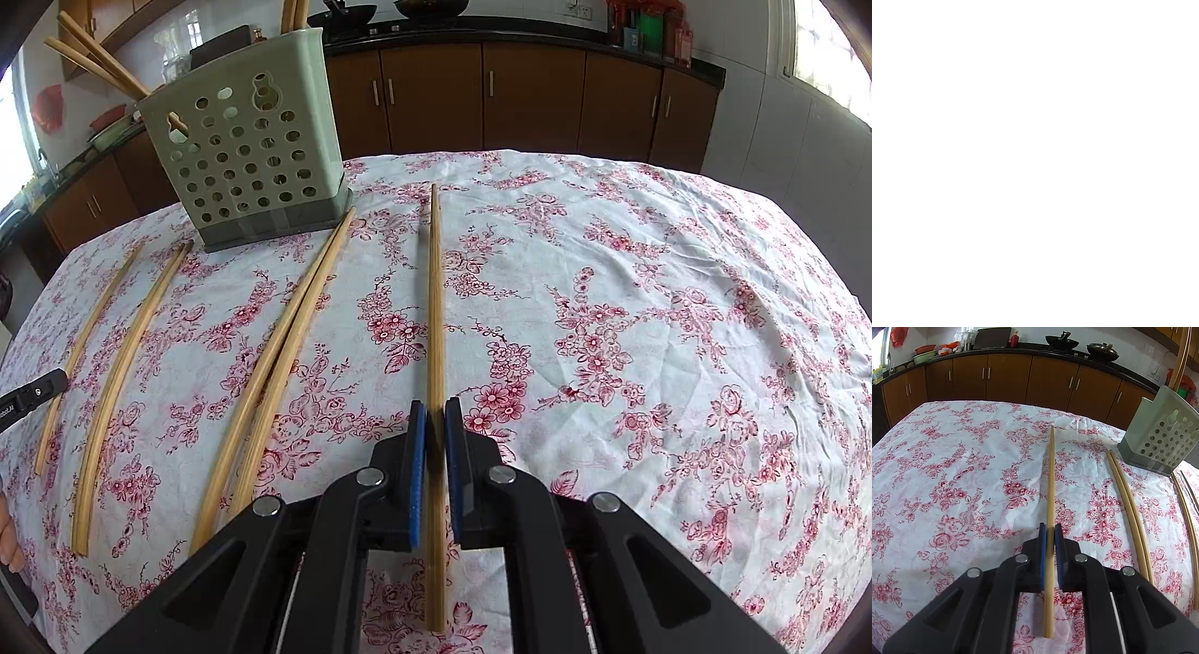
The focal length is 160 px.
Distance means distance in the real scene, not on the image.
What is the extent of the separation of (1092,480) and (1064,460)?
0.04 m

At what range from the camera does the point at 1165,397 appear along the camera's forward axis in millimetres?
115

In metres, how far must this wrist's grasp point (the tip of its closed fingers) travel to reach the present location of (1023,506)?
0.03

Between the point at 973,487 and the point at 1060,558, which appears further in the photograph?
the point at 973,487

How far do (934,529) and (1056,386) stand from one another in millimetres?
1323

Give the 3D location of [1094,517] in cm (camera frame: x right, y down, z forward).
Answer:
(5.8, 2.7, 14.4)

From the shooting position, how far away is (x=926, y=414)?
0.802 ft

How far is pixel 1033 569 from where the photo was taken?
0.223 feet

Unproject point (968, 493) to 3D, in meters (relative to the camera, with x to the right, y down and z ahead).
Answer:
(-0.066, 0.003, 0.142)

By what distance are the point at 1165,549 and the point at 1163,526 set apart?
0.03 m

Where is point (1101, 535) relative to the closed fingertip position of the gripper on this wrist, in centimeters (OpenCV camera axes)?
(5.1, 0.7, 0.2)

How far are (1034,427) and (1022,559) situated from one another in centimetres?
21.3

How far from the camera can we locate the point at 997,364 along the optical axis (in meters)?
0.94

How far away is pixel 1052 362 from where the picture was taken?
0.89 m

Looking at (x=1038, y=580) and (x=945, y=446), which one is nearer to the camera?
(x=1038, y=580)

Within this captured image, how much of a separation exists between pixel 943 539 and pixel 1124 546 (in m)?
0.17

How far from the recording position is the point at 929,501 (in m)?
0.13

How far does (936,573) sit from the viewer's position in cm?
9.1

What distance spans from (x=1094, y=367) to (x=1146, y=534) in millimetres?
1293

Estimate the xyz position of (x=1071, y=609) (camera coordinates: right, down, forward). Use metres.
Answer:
(0.025, 0.090, 0.089)

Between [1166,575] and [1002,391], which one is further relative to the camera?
[1002,391]

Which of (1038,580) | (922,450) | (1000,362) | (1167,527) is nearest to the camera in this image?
(1038,580)

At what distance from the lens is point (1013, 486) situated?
0.15 meters

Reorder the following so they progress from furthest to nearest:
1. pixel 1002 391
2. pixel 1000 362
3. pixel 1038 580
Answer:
pixel 1002 391 → pixel 1000 362 → pixel 1038 580

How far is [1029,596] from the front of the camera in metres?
0.09

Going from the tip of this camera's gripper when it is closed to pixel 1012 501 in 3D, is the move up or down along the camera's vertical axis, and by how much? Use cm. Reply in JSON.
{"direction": "up", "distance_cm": 2.5}

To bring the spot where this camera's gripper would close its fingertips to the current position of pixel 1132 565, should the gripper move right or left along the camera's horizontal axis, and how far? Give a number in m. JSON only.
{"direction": "right", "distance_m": 0.080}
